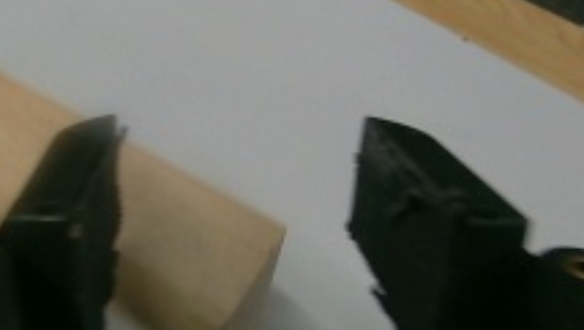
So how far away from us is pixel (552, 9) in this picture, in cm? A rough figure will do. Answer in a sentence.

From where the picture was taken, pixel (552, 9) is about 154 cm away.

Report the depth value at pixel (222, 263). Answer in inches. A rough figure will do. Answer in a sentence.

Looking through the camera, pixel (222, 263) is about 4 in away.

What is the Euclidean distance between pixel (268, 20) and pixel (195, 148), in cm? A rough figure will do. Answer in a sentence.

The distance of pixel (268, 20) from pixel (195, 148) is about 11 cm.

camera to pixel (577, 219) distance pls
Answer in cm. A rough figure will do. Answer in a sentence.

Along the camera's viewing axis, pixel (577, 219) is 29 cm out.

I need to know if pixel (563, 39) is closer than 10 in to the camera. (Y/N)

N

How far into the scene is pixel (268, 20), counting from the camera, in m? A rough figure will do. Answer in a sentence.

In this image, the depth of pixel (268, 20) is roughly 0.35 m.

